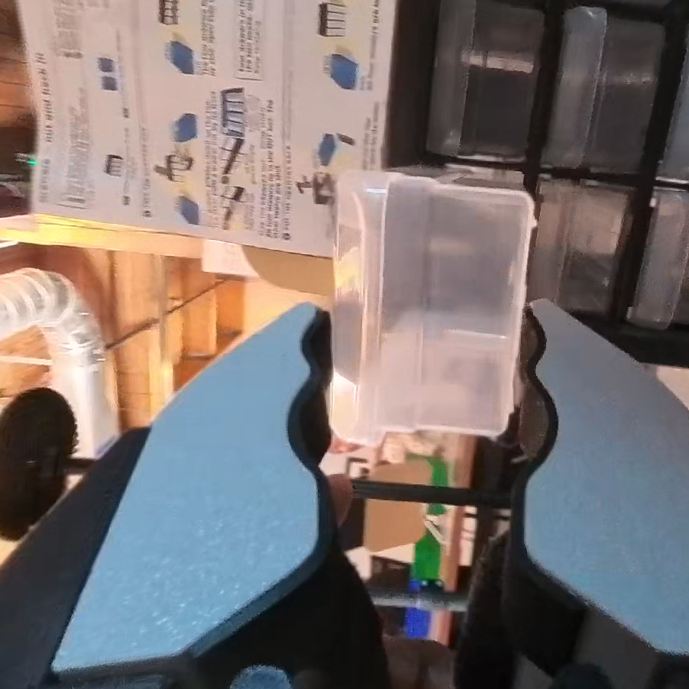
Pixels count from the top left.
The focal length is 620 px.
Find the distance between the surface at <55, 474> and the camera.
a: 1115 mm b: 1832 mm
b
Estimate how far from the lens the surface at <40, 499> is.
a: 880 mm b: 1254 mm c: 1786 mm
c
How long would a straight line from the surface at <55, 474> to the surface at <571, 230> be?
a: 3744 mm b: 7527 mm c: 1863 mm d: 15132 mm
c
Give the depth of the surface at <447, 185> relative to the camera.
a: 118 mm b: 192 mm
a
